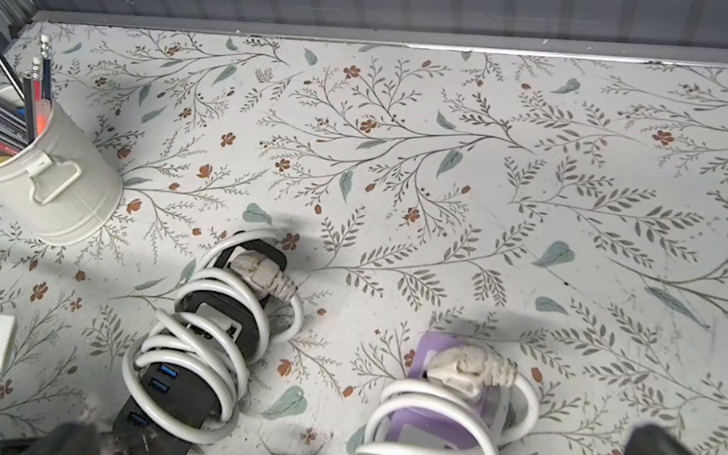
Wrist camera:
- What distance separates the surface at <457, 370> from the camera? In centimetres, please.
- 32.9 centimetres from the camera.
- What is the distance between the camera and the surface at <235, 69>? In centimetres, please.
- Roughly 59.9 centimetres.
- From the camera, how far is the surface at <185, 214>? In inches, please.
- 20.1 inches, roughly.
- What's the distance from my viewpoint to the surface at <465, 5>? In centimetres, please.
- I'd estimate 55.1 centimetres.
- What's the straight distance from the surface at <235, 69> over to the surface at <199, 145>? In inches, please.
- 4.1 inches or so.
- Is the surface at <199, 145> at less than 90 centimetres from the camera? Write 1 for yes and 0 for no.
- 1
